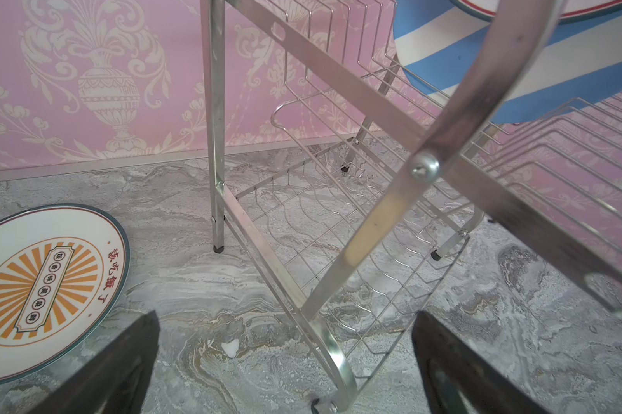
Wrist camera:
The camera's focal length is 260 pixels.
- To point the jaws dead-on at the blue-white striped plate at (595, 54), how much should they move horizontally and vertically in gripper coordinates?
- Go 21.0 centimetres right and 7.8 centimetres up.
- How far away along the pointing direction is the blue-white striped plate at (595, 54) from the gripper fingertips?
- 13.0 centimetres or so.
